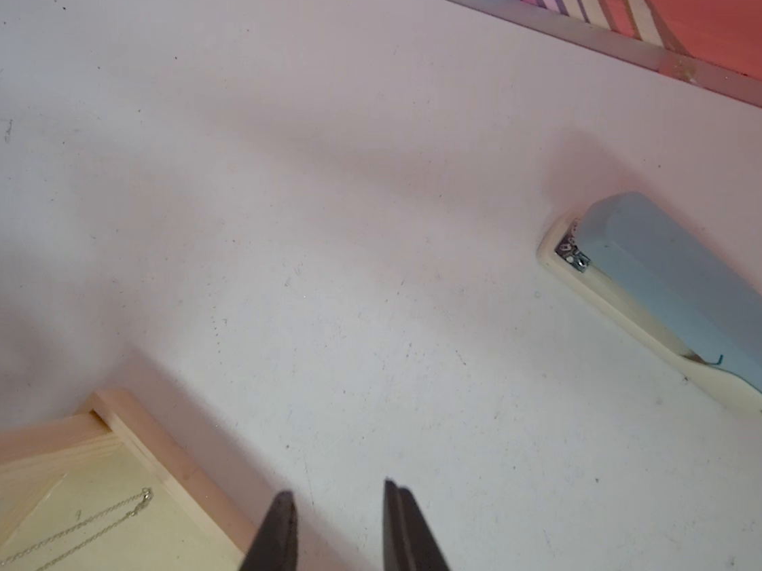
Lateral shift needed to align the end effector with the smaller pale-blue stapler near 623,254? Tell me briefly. That's 14.5 centimeters to the right.
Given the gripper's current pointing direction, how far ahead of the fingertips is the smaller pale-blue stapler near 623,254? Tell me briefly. Roughly 15.4 centimeters.
